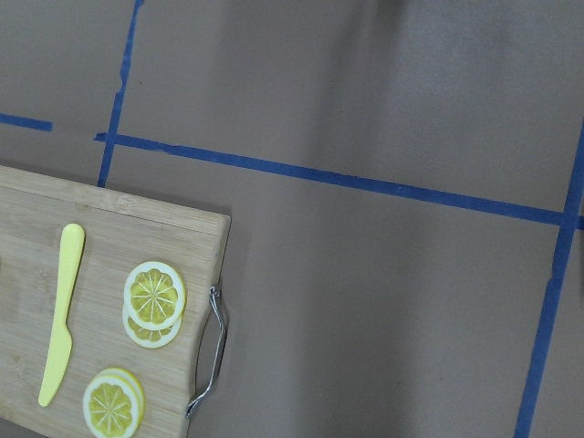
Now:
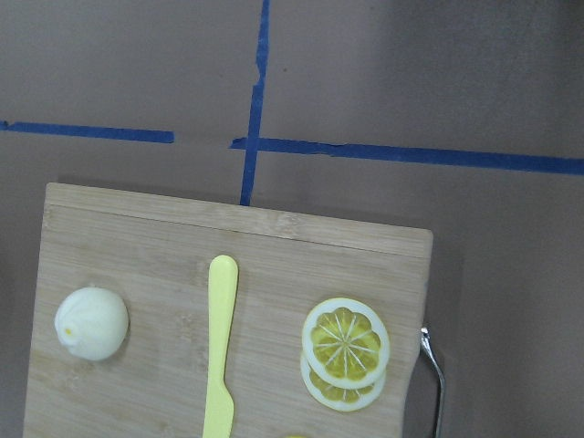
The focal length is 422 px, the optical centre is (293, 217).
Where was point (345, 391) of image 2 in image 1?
[151, 332]
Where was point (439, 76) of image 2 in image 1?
[246, 101]
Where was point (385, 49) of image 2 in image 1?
[212, 76]
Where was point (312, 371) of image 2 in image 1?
[129, 317]
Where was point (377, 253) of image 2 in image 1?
[185, 229]
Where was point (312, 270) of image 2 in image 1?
[139, 239]
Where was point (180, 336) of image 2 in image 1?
[36, 286]
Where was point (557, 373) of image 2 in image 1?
[304, 327]
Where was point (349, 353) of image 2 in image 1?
[155, 303]
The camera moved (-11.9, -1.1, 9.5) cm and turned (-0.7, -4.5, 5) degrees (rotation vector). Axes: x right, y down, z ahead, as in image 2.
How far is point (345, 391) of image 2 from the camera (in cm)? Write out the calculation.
Same point in image 1: (151, 332)
Lens distortion: small
Corrected for the turn = (151, 332) rotated by (0.7, 4.5, -5) degrees = (197, 334)
Shift in x = 197 - 345 = -148 px
Pixels from centre = 197 - 293 = -96 px
Depth = (focal length · move right - pixels from centre · move ahead) / shift = (422 · (-11.9) - (-96) · 9.5) / (-148) = (-5021.8 - (-912)) / (-148) = -4109.8 / (-148) = 27.8 cm
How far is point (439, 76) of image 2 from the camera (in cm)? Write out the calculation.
Same point in image 1: (246, 101)
Lens distortion: small
Corrected for the turn = (246, 101) rotated by (0.7, 4.5, -5) degrees = (269, 99)
Shift in x = 269 - 439 = -170 px
Pixels from centre = 269 - 293 = -24 px
Depth = (focal length · move right - pixels from centre · move ahead) / shift = (422 · (-11.9) - (-24) · 9.5) / (-170) = (-5021.8 - (-228)) / (-170) = -4793.8 / (-170) = 28.2 cm
